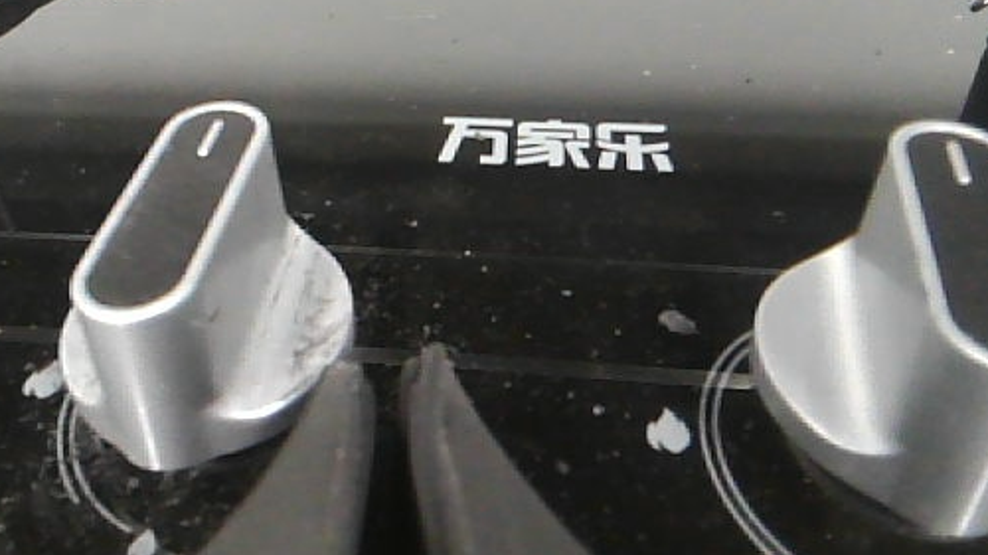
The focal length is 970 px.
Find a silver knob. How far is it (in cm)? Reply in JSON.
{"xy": [888, 334], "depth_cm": 12.3}
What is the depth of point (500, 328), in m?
0.17
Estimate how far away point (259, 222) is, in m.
0.14
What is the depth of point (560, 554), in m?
0.07
